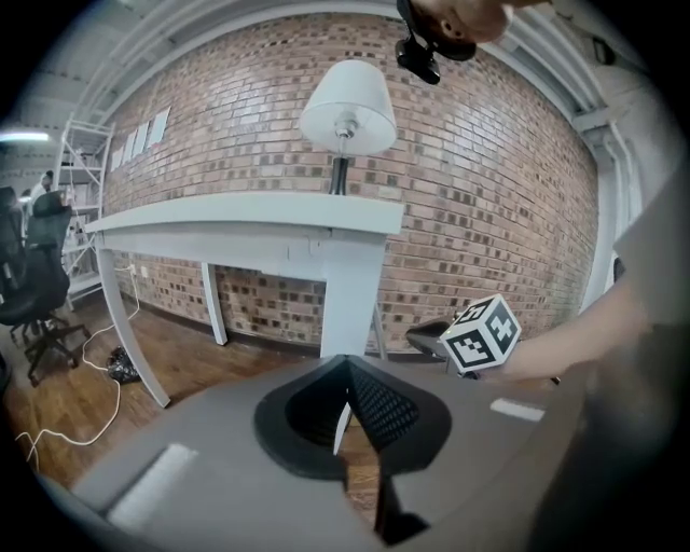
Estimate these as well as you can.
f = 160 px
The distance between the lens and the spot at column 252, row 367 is 75.4 cm.
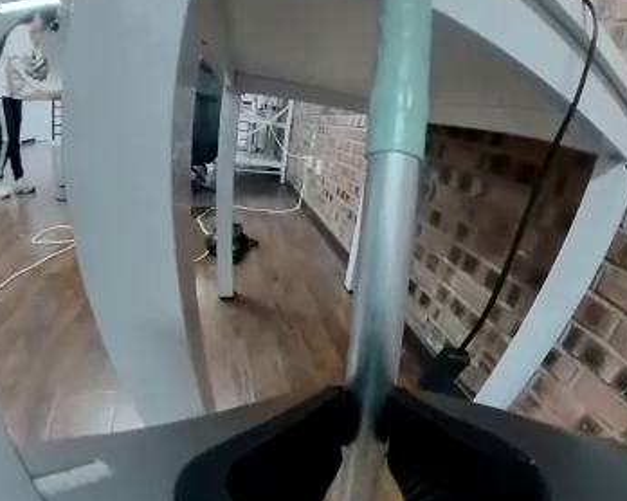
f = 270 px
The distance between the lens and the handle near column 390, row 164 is 9.0 cm.
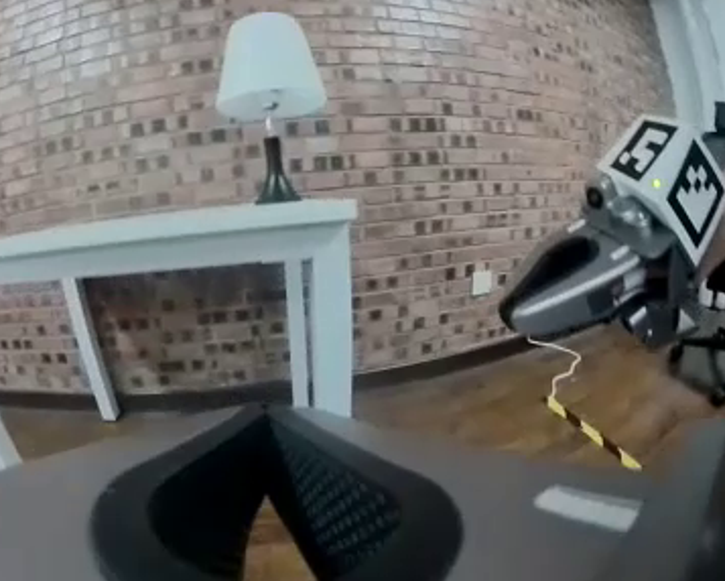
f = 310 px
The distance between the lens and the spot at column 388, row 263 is 112.9 cm.
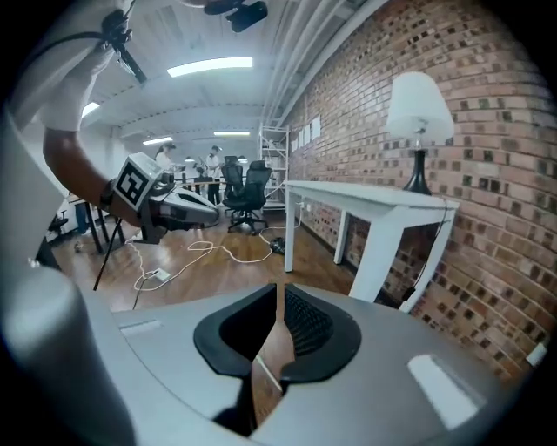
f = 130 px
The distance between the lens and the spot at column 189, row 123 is 333.3 cm.
